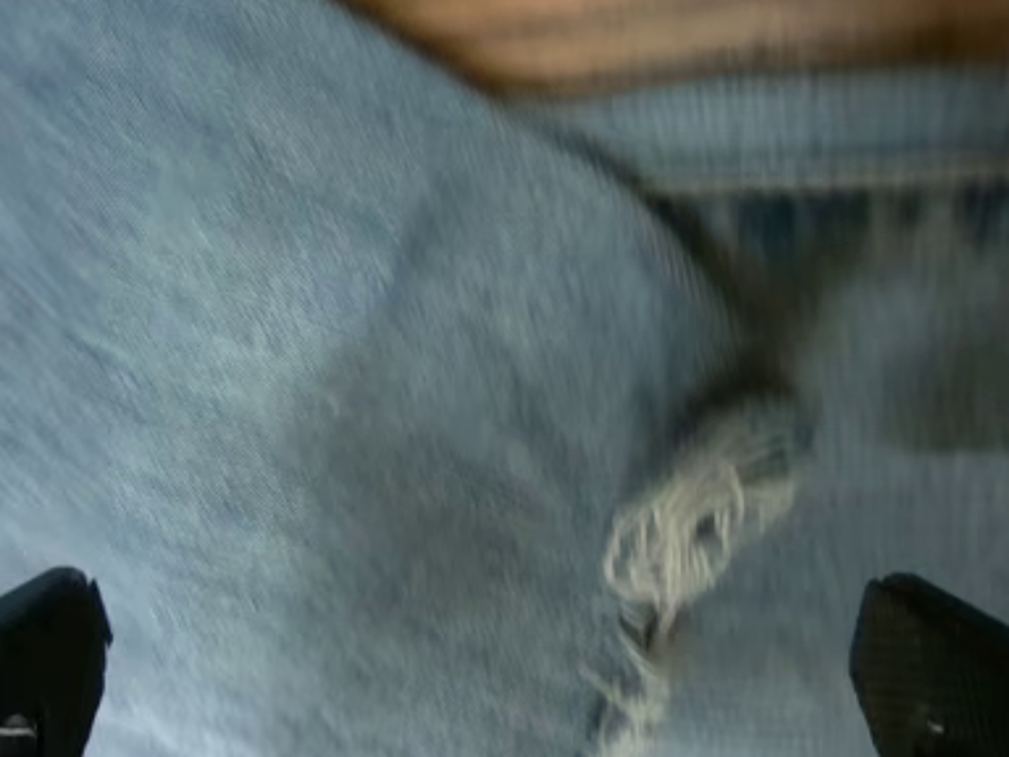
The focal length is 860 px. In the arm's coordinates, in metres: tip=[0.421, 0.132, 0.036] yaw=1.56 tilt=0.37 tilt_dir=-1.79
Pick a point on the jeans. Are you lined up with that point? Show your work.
Jeans: at (156, 303)
Spot straight below the gripper: (578, 439)
Gap right in the picture: about -0.081 m
Gap up in the picture: about 0.011 m
Picture right, in the arm's axes = (cos(yaw), sin(yaw)) = (cos(1.56), sin(1.56)) = (0.011, 1.000)
Picture up, in the arm's axes = (-sin(yaw), cos(yaw)) = (-1.000, 0.011)
Move = gap right * picture right + gap up * picture up = -0.081 * (0.011, 1.000) + 0.011 * (-1.000, 0.011) = (-0.012, -0.081) m
Target = tip + move = (0.421, 0.132) + (-0.012, -0.081) = (0.409, 0.051) m
Distance to move = sqrt((-0.012)^2 + (-0.081)^2) = 0.082 m
Lined up (within 0.02 m)? 0.082 >= 0.02, so no
